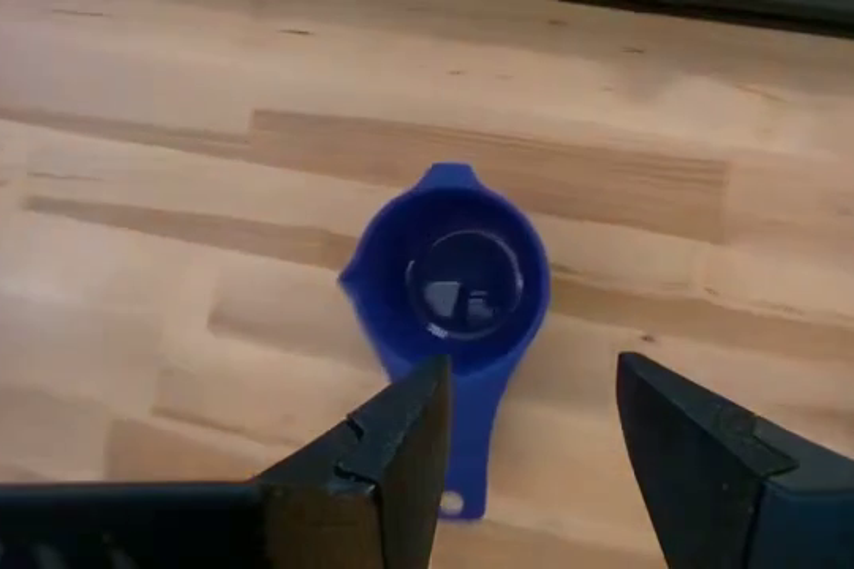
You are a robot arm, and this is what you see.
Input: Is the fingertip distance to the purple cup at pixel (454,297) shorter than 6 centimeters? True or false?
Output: false
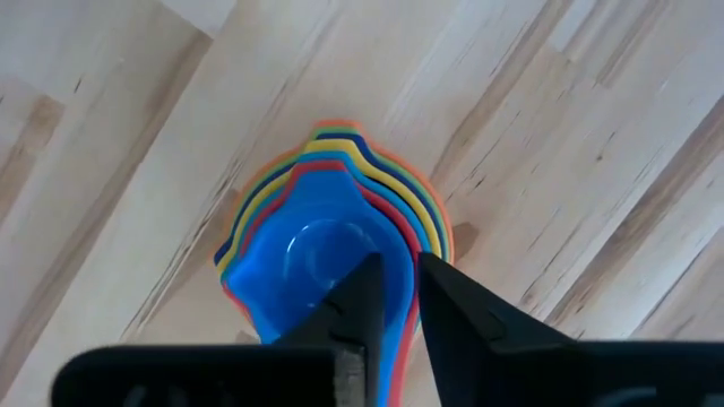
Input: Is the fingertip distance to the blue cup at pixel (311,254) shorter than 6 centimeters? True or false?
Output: true
